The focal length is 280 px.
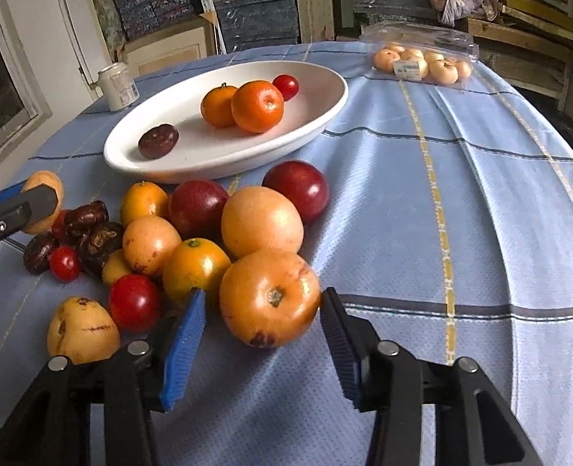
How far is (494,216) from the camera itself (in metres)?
0.158

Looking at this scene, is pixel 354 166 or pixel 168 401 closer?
pixel 168 401

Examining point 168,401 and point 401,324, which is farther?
point 401,324

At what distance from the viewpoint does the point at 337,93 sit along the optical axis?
9.40 inches

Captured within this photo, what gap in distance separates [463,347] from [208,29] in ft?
4.747

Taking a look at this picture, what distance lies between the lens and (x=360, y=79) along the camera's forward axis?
0.333 meters

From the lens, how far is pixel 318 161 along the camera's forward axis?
0.721 feet

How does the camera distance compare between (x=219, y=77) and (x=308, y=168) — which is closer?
(x=308, y=168)

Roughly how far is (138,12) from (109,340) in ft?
5.896

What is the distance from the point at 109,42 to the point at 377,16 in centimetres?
146.2

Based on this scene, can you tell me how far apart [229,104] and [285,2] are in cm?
119.3

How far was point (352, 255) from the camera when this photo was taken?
158mm

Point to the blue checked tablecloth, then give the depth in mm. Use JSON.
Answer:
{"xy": [472, 208], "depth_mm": 166}

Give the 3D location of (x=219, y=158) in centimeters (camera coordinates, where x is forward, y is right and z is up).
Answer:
(17.4, -4.3, 4.8)

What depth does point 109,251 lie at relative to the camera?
16.0cm

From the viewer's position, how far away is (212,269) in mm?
128

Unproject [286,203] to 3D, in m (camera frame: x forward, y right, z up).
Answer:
(0.142, 0.000, 0.015)

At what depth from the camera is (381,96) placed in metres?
0.294
